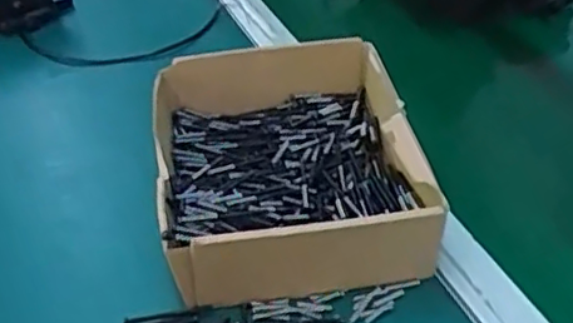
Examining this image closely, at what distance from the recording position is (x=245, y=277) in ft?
1.680

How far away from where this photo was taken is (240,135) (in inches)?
25.11

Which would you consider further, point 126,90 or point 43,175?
point 126,90

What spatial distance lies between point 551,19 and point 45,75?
543mm

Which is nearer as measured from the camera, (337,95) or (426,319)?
(426,319)

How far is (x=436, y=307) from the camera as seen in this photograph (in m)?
0.525

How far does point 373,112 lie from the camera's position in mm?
658

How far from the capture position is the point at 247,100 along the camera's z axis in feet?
2.184

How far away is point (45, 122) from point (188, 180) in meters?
0.216

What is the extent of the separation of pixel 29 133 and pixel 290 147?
26.3cm

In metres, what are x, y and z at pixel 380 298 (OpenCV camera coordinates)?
(0.064, 0.094, 0.528)

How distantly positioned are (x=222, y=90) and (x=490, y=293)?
277mm

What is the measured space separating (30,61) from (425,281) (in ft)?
1.574

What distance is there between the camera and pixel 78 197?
62.5 centimetres

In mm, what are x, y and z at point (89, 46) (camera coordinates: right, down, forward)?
(-212, -124, 807)

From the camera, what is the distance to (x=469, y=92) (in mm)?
906

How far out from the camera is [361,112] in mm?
651

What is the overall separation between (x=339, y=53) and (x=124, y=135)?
0.667ft

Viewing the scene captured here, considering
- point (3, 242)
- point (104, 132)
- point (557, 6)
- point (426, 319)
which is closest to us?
point (426, 319)

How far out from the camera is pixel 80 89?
74.7 cm

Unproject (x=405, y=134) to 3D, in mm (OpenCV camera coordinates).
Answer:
(89, -20, 573)

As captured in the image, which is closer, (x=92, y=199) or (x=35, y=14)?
(x=92, y=199)

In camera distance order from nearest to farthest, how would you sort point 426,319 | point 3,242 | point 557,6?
point 426,319
point 3,242
point 557,6
